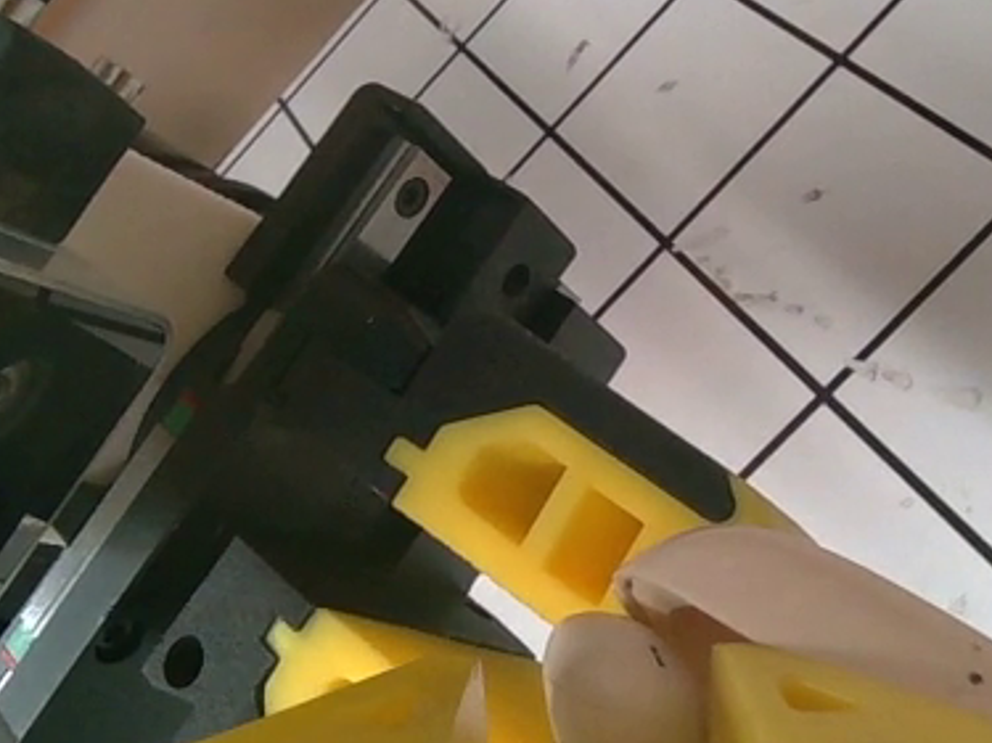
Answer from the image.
Operator: Compute the x-y correction (end-effector frame, no approach) needed to point the gripper at the earbud @ [625, 717]. (in inches) Reply in plain English.
Robot: Move 0.1 inches to the right and 0.1 inches down to align with the earbud @ [625, 717].
